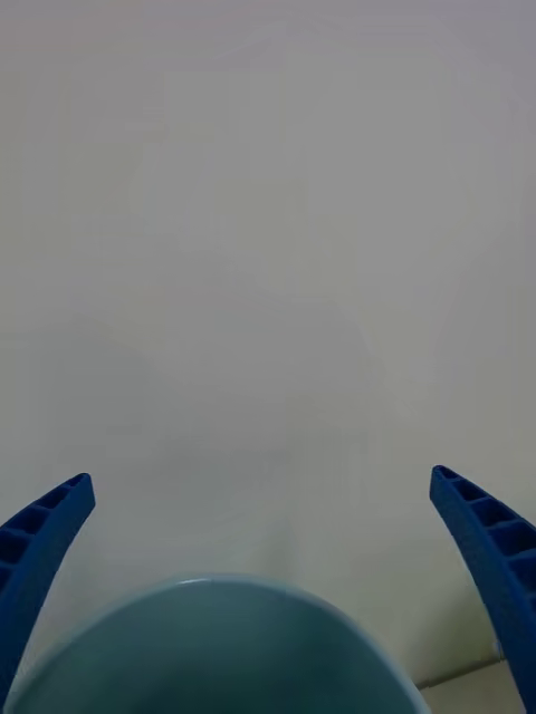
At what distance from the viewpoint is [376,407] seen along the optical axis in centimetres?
23.4

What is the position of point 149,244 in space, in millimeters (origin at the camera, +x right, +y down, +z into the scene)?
(-45, -44, 168)

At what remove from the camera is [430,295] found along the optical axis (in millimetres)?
215

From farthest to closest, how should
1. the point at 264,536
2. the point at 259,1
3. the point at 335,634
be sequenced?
the point at 264,536 → the point at 335,634 → the point at 259,1

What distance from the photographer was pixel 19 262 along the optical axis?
157 mm

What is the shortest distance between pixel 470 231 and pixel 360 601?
245 mm

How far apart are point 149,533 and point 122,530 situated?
0.014 meters

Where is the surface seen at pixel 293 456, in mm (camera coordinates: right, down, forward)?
(14, 51, 230)

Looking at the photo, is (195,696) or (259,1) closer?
(259,1)

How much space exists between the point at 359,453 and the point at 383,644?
0.187 m

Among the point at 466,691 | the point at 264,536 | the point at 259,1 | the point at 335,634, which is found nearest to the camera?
the point at 259,1

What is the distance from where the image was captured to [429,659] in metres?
0.365

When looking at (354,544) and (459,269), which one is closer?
(459,269)

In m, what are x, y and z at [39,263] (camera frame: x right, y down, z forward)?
(-0.083, -0.035, 0.159)

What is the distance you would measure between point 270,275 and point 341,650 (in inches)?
6.75

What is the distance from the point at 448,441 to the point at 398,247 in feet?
0.418

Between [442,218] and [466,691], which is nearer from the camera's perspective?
[442,218]

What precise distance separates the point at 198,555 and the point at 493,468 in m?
0.194

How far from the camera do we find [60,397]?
0.592 feet

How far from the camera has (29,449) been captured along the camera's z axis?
0.608ft

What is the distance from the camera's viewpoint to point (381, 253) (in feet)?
0.651

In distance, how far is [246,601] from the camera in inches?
8.29

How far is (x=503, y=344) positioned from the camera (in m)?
0.243
